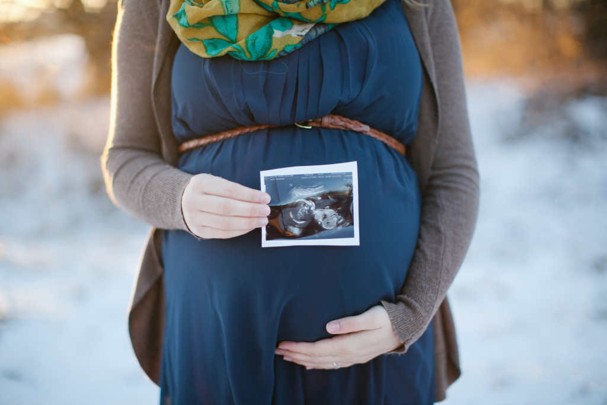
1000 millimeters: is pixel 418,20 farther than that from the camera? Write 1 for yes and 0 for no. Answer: 0
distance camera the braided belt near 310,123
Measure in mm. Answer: approximately 542 millimeters
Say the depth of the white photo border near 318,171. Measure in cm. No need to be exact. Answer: approximately 50 centimeters
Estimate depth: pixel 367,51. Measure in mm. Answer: approximately 531 millimeters
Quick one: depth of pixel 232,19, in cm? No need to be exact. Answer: approximately 50 centimeters
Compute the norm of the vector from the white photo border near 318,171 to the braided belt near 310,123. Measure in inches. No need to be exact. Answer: approximately 3 inches
